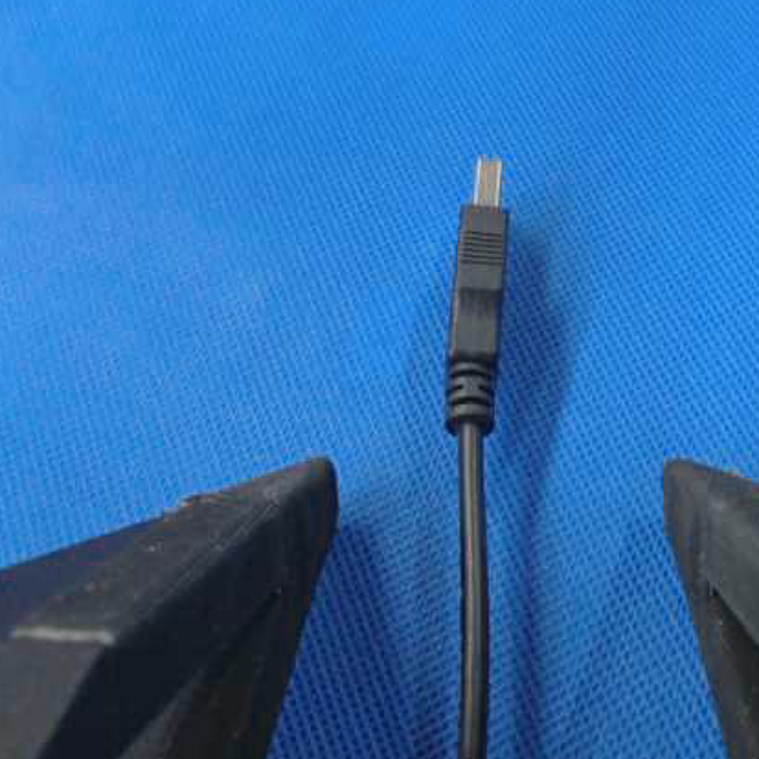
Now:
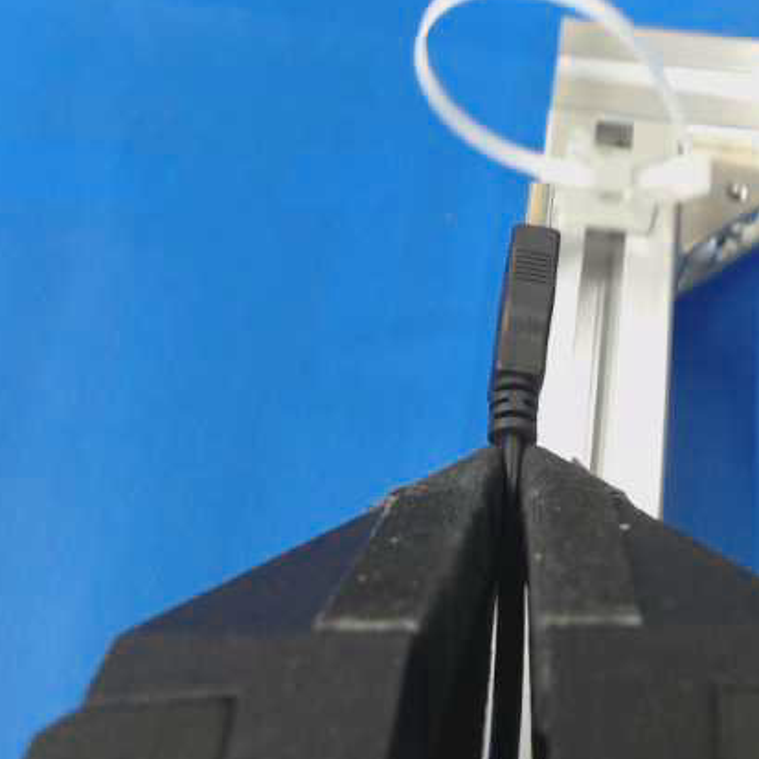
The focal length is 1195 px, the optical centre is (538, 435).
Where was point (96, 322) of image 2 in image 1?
[720, 34]
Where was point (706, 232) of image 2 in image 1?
out of view
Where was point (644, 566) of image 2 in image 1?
on the gripper
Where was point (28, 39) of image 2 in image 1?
out of view
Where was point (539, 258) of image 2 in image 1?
moved
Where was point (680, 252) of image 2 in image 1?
out of view
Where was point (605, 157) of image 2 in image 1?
out of view
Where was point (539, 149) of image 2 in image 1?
out of view
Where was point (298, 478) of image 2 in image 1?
out of view
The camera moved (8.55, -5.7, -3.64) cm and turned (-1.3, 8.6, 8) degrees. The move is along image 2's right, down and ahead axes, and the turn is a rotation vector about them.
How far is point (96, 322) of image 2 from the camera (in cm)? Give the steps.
In image 1: (720, 34)
Lens distortion: small
Without the rotation = (720, 34) rotated by (1.3, -8.6, -8) degrees = (481, -2)
Parallax in x = 481 - 96 = 385 px
Pixels from centre = 481 - 538 = -57 px
Depth = (focal length × move right - pixels from centre × move ahead) / parallax = (1195 × 8.55 - (-57) × (-3.64)) / 385 = (10217.25 - 207.48) / 385 = 10009.77 / 385 = 26.0 cm
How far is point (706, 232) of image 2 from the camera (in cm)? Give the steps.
In image 1: out of view, so can't triangulate
Depth by eye ≈ 24.8 cm
